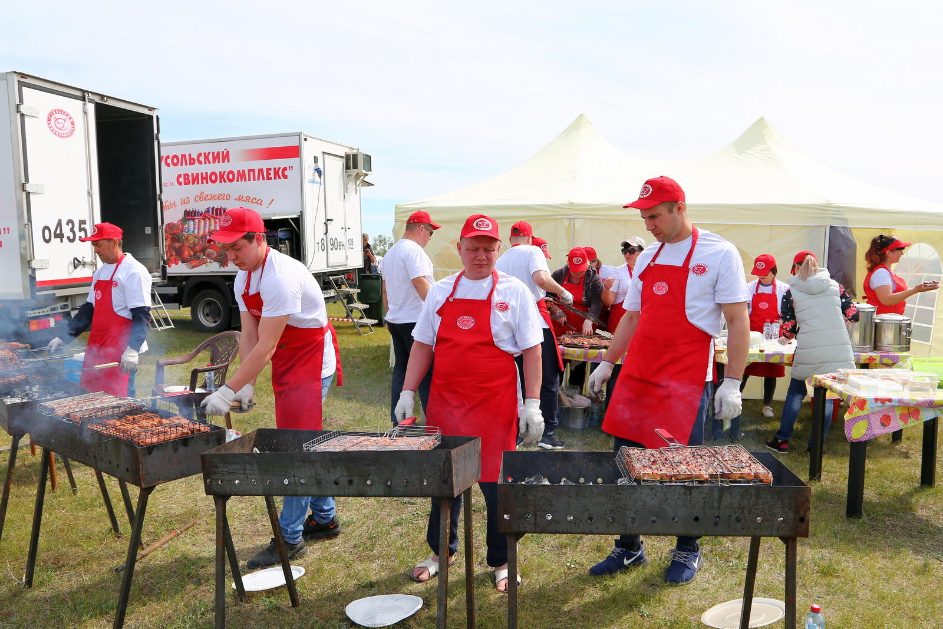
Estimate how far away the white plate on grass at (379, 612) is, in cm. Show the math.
Opposite edges: (345, 611), (422, 605)
True size ≈ 37.2 cm
Size in the image = √((422 − 345)² + (611 − 605)²) = 77 px
Focal length ≈ 660 px
Distance = focal length × true size ÷ size in the image = 660 × 37.2 ÷ 77 = 318.9 cm
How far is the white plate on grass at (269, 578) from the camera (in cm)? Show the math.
Opposite edges: (243, 584), (305, 571)
True size ≈ 33.3 cm
Size in the image = √((305 − 243)² + (584 − 571)²) = 63 px
Distance = focal length × true size ÷ size in the image = 660 × 33.3 ÷ 63 = 348.9 cm
